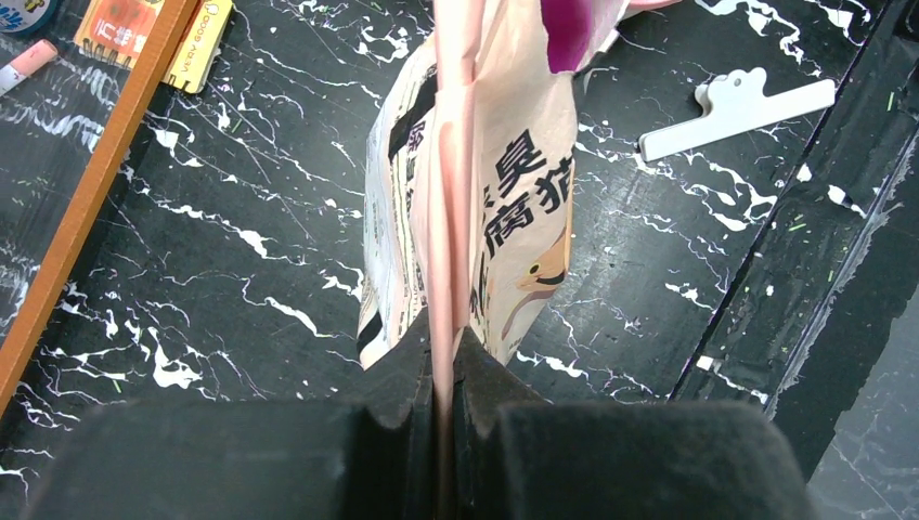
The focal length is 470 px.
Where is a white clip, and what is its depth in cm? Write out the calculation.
Position in the image: (738, 111)
Endpoints: (724, 75), (742, 133)
Span in pixels = √((742 - 724)² + (133 - 75)²) = 61 px
True span ≈ 4.6 cm
Distance = focal length · true span / span in pixels = 470 · 4.6 / 61 = 35.4 cm
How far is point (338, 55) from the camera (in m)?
0.369
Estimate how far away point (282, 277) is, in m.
0.370
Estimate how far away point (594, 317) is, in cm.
36.4
